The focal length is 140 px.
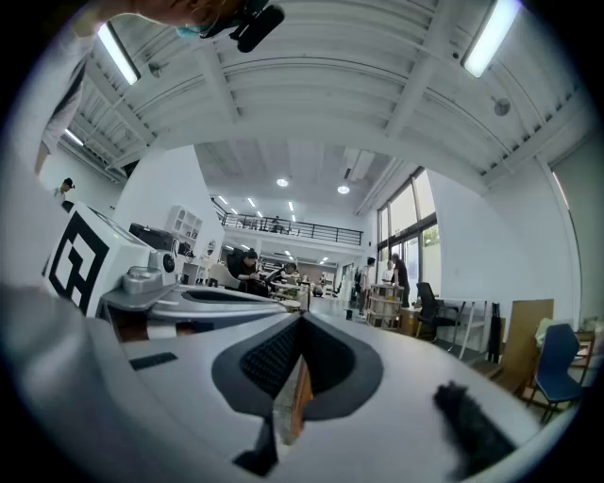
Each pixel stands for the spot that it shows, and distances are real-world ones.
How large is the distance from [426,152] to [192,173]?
4.75 metres

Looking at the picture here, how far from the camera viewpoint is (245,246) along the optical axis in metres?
7.30

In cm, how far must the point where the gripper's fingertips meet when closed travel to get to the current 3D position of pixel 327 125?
181.0

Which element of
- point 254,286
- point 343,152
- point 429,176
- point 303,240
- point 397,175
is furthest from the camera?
point 303,240

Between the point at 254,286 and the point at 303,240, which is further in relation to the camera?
the point at 303,240

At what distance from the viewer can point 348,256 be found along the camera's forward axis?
6.89 m

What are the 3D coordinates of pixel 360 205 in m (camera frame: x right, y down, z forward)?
(2.675, -1.817, 6.427)

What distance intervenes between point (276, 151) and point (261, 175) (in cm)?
187.0

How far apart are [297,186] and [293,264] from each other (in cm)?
505.6

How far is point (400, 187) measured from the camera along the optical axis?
4422 millimetres

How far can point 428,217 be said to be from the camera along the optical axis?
290.1cm

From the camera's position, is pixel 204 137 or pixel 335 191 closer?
pixel 204 137

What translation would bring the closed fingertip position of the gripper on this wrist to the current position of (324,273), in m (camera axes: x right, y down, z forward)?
(1.033, 1.567, 7.396)

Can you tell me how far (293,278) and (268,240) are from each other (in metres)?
4.33

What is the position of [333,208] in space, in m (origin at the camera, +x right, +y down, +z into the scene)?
(1.500, -1.846, 7.271)

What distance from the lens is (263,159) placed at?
18.798 ft

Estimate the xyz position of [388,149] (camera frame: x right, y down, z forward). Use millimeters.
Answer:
(964, -1086, 1333)

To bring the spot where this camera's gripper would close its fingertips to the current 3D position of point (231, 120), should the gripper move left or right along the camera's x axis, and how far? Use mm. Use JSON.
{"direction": "left", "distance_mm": 864}

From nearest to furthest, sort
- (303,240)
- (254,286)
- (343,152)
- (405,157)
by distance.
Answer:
(405,157) → (254,286) → (343,152) → (303,240)

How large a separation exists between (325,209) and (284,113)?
6141 millimetres

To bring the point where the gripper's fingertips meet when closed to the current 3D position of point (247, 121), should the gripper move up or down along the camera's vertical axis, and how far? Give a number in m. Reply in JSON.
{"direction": "up", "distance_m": 1.493}

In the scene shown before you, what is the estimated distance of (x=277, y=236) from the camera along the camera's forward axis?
6646 mm

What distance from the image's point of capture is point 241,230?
6619 millimetres

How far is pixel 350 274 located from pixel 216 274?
6.00 metres

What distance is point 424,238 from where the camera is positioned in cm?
312.7

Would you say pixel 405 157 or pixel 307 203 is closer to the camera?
pixel 405 157

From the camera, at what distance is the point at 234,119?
1265mm
